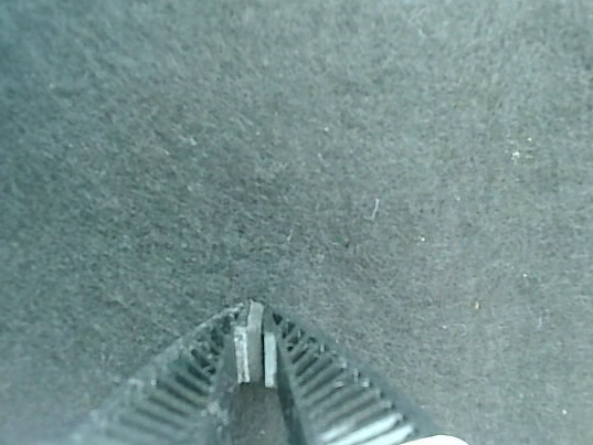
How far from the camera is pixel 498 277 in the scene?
12.4 centimetres

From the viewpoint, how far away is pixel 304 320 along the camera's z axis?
0.132m

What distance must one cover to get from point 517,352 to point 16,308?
13.3cm

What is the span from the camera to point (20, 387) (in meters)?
0.141

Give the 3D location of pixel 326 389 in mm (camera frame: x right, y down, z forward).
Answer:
(6, 35, 106)

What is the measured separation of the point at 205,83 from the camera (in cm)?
12.8

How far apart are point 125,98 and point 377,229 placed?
0.239 ft

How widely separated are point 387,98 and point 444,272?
47mm

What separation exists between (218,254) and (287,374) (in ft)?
0.134

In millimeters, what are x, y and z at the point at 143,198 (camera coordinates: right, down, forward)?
(-41, -6, 133)

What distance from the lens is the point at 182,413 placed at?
0.097 metres

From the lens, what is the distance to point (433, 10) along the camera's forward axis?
12.7 cm

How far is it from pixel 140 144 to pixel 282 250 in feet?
0.151

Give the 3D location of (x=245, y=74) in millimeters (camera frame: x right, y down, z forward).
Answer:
(-13, -38, 128)

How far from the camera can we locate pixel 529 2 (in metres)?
0.128

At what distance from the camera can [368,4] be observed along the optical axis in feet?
0.414

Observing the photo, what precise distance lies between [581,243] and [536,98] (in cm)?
4.0

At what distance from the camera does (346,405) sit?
10.1 cm
